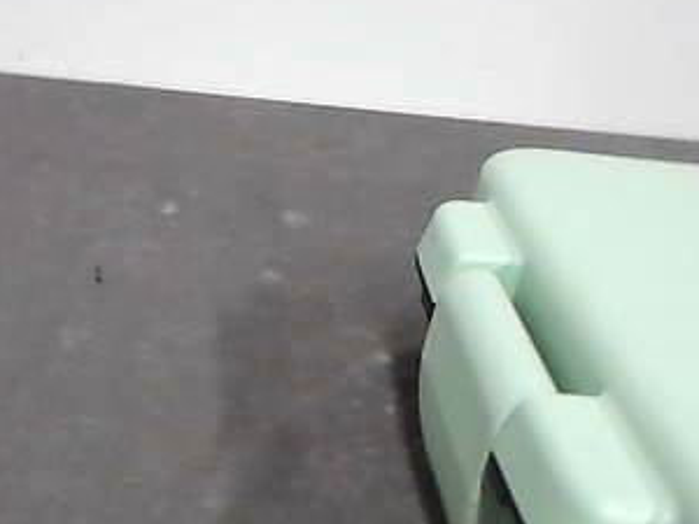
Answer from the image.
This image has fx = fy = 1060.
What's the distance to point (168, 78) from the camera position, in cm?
70.8 centimeters
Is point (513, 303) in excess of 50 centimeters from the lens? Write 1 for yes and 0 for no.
0
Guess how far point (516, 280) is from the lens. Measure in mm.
335 millimeters
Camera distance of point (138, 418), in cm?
36.1 centimeters
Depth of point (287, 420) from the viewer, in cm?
37.3 centimeters
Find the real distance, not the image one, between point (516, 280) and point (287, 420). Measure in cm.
9.8 centimeters
